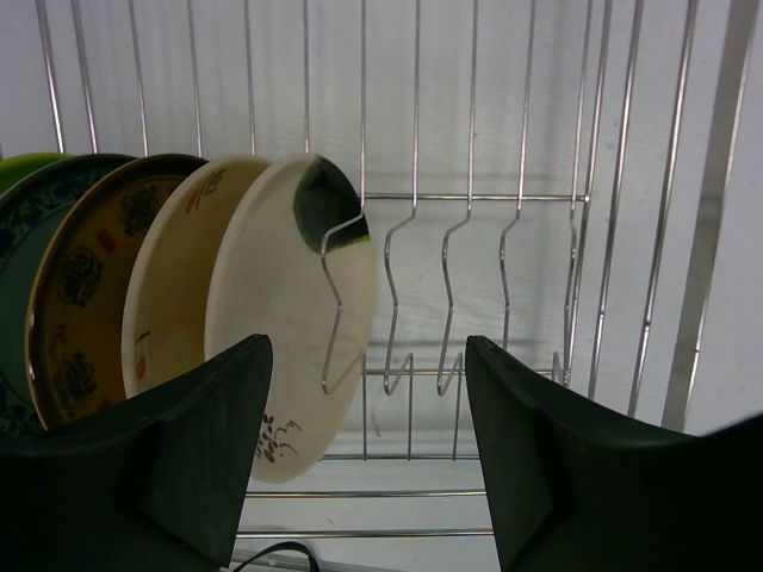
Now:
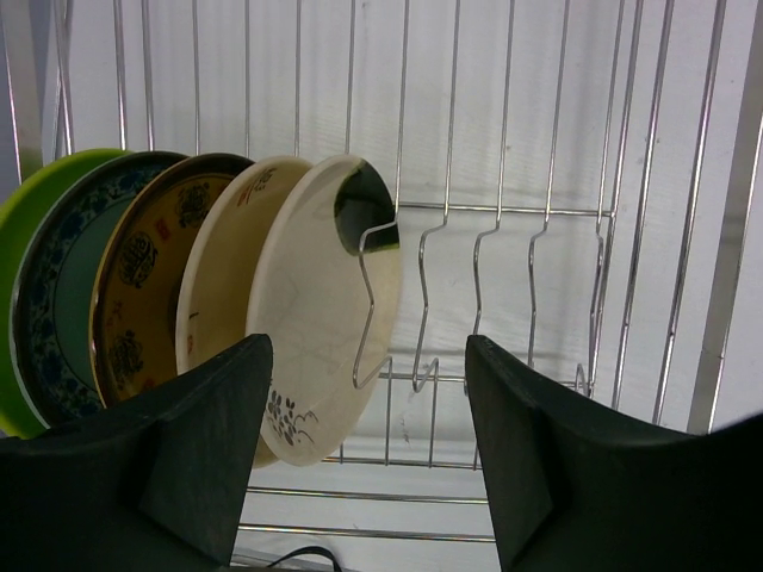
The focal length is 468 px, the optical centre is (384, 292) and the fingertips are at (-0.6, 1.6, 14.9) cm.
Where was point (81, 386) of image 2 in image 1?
[32, 412]
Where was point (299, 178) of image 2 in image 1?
[255, 177]
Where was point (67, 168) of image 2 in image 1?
out of view
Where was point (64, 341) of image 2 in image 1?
[6, 367]
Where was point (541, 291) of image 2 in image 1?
[515, 280]
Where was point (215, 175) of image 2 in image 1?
[164, 177]
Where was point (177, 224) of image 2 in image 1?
[122, 234]
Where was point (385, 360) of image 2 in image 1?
[358, 358]
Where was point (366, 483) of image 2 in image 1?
[342, 478]
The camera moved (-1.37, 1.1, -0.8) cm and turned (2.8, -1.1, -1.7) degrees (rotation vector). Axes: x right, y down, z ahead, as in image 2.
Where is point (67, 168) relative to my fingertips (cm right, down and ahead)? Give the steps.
In image 1: out of view, so can't triangulate
Estimated depth ≈ 17.5 cm
Right of the camera ≈ -12.1 cm
Down from the camera ≈ -4.7 cm
From the fingertips = (right, down, depth) - fingertips = (-12.1, -4.7, 17.5) - (-0.6, 1.6, 14.9) = (-11.5, -6.3, 2.6) cm
Is that point where the fingertips would close? no
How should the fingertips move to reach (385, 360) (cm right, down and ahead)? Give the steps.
In image 1: (358, 358)
Lens distortion: small
With the camera's turn undone = (358, 358) rotated by (-2.8, 1.1, 1.7) degrees = (365, 381)
Parallax in y = 381 - 360 = 21 px
Pixels from centre = 381 - 292 = 89 px
Depth = (focal length * move down - pixels from centre * move ahead) / parallax = (468 * 1.1 - 89 * (-0.8)) / 21 = (514.8 - (-71.2)) / 21 = 586 / 21 = 27.9 cm
Right of the camera = (x - centre x) * depth / focal length = (385 - 384) * 27.9 / 468 = 0.1 cm
Down from the camera = (y - centre y) * depth / focal length = (360 - 292) * 27.9 / 468 = 4.1 cm
From the fingertips = (right, down, depth) - fingertips = (0.1, 4.1, 27.9) - (-0.6, 1.6, 14.9) = (0.7, 2.5, 13.0) cm
Is that point where the fingertips would close? no
